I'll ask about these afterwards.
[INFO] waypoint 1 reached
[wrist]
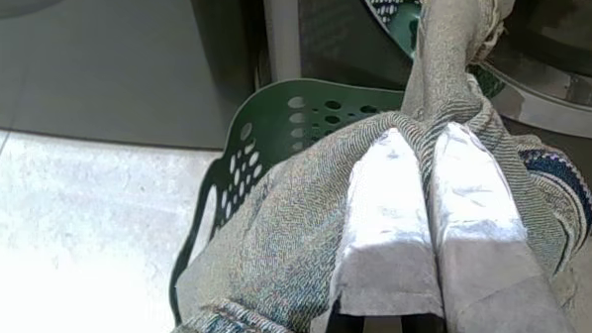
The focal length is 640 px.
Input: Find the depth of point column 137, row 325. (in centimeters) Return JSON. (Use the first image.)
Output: {"answer_cm": 90.6}
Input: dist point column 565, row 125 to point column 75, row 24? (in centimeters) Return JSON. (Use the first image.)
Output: {"answer_cm": 55.1}
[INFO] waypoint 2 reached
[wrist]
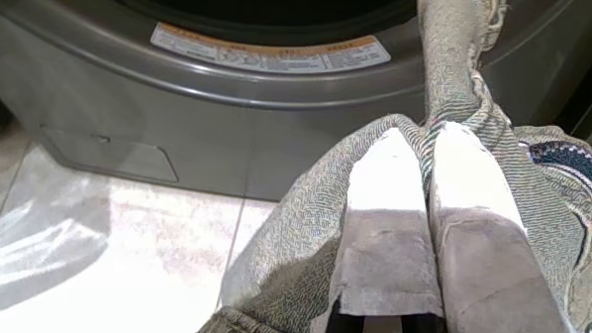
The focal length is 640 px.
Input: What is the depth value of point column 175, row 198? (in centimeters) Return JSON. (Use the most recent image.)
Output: {"answer_cm": 98.6}
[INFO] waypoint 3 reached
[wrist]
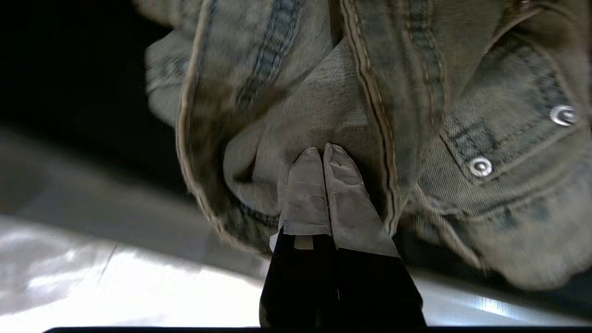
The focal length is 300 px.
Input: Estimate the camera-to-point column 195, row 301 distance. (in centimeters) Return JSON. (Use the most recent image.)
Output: {"answer_cm": 50.7}
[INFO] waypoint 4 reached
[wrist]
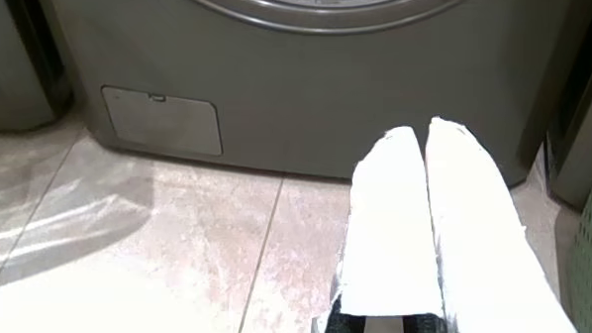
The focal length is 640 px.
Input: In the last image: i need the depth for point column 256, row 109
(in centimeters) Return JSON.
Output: {"answer_cm": 90.4}
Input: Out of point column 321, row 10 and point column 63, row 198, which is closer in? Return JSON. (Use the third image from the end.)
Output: {"answer": "point column 321, row 10"}
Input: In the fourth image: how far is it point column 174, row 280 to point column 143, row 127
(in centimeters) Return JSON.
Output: {"answer_cm": 23.5}
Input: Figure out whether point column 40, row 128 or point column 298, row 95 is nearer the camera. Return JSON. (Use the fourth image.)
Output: {"answer": "point column 298, row 95"}
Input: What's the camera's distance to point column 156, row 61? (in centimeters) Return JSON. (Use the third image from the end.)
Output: {"answer_cm": 70.6}
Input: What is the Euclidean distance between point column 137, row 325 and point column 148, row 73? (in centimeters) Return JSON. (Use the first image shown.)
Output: {"answer_cm": 34.3}
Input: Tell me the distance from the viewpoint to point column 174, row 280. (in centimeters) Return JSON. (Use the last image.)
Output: {"answer_cm": 90.7}
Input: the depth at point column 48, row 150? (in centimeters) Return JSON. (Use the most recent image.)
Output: {"answer_cm": 106.6}
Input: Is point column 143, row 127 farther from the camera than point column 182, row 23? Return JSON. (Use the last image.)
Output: {"answer": true}
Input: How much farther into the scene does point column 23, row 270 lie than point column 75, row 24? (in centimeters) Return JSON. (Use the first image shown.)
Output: {"answer_cm": 19.2}
